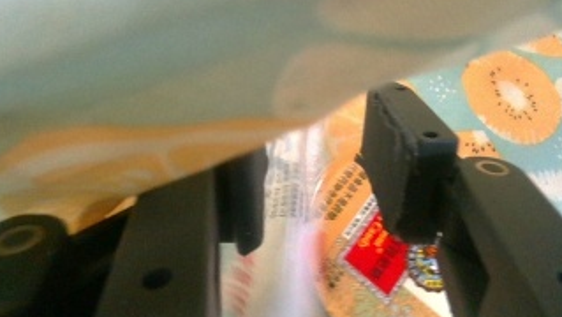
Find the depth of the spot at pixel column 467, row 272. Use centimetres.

7.6 cm

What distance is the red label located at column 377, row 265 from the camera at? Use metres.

0.122 m

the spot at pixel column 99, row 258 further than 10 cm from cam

Nope

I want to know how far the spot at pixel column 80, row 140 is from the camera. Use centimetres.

6.7 cm

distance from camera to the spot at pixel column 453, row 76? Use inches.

6.9 in

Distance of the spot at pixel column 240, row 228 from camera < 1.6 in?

Nope

